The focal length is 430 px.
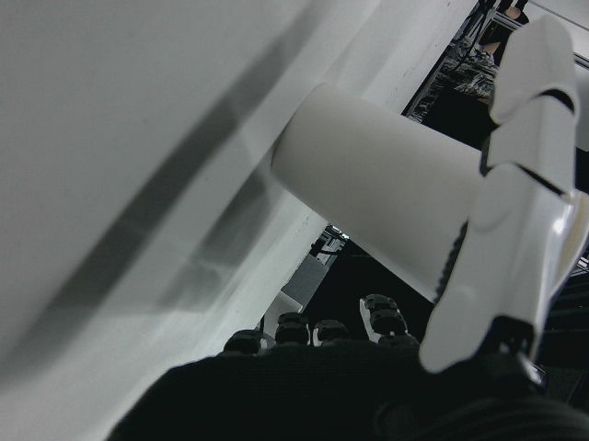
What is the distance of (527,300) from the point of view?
7.2cm

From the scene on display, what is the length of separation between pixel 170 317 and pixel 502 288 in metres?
0.152

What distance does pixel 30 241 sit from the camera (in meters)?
0.085

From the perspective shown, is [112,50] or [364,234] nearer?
[112,50]

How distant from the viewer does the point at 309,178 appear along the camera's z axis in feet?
0.590

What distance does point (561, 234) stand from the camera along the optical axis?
0.078 meters

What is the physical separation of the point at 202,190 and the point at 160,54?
0.060 m

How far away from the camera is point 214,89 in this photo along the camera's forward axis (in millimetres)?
114

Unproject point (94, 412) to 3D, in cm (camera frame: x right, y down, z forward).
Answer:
(-8.2, 7.7, 17.3)

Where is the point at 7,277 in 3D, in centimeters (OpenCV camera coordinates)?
(-5.7, 1.1, 8.5)

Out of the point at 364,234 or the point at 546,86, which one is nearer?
the point at 546,86

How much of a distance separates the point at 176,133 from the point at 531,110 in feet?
0.270

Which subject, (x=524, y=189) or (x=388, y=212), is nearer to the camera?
(x=524, y=189)

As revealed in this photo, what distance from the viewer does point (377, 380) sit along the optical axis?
8.1 centimetres

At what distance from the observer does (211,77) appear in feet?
0.359

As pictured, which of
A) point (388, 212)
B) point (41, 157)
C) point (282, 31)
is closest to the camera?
point (41, 157)

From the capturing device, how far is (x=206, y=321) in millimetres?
253

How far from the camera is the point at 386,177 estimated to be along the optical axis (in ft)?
0.524

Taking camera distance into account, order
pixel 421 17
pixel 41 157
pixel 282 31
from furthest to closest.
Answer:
1. pixel 421 17
2. pixel 282 31
3. pixel 41 157

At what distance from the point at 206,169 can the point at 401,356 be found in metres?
0.085

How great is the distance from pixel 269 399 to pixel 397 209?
0.096 metres

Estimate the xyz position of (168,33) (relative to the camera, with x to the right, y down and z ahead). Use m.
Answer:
(-0.026, -0.039, 0.087)
